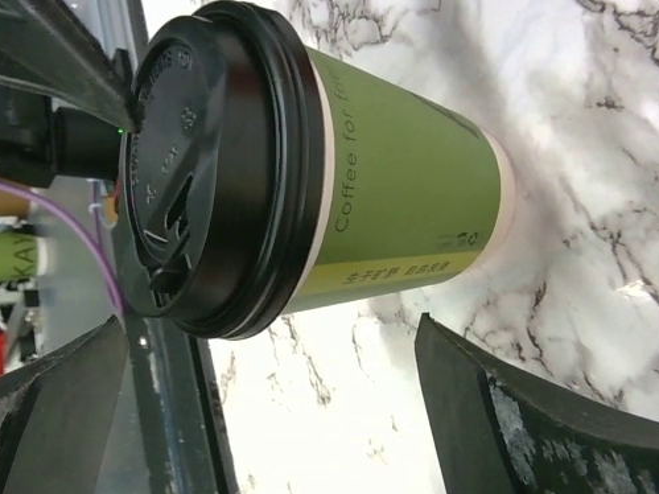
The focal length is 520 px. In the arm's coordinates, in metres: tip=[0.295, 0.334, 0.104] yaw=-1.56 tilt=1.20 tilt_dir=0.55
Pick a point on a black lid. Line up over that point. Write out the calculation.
Black lid: at (223, 171)
Spot straight below the gripper: (269, 335)
Offset right in the image ~ 0.032 m, after correcting for the viewing angle (in raw pixels, the point is left of the landing spot)
Offset up in the image ~ 0.037 m
Image right, in the arm's axes = (cos(yaw), sin(yaw)) = (cos(-1.56), sin(-1.56)) = (0.011, -1.000)
Image up, in the arm's axes = (-sin(yaw), cos(yaw)) = (1.000, 0.011)
Move = offset right * image right + offset up * image up = 0.032 * (0.011, -1.000) + 0.037 * (1.000, 0.011) = (0.037, -0.032) m
Target = tip + move = (0.295, 0.334) + (0.037, -0.032) = (0.332, 0.302) m
Length of the move = sqrt(0.037**2 + (-0.032)**2) = 0.049 m
Lined up already (within 0.02 m)? 0.049 >= 0.02, so no
